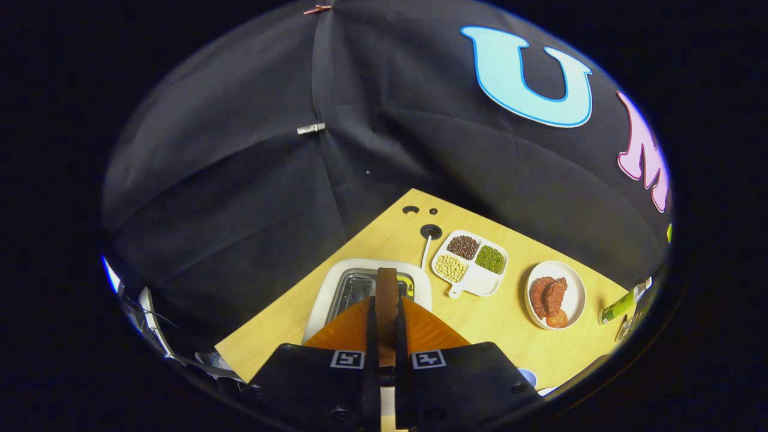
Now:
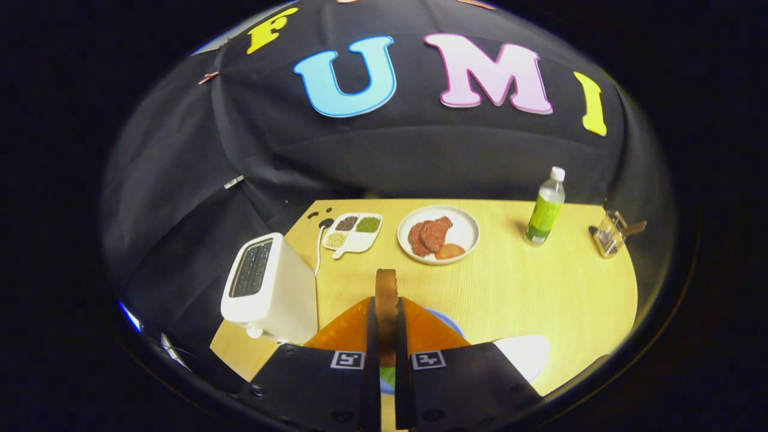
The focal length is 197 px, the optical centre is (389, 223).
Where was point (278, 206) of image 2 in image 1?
[354, 173]
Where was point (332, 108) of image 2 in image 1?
[506, 98]
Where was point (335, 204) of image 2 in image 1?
[441, 207]
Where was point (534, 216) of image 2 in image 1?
[618, 304]
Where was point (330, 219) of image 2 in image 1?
[435, 227]
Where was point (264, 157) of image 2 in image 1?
[365, 112]
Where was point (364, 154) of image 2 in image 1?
[513, 166]
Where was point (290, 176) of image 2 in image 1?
[391, 147]
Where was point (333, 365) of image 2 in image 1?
on the gripper
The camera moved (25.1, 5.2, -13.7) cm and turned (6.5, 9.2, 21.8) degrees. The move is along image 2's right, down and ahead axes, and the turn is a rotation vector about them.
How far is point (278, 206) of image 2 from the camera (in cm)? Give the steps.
Same point in image 1: (354, 173)
Lens distortion: too large to triangulate
Depth ≈ 89.9 cm
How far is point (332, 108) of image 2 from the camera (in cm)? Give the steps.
Same point in image 1: (506, 98)
Lens distortion: too large to triangulate
Depth ≈ 49.7 cm
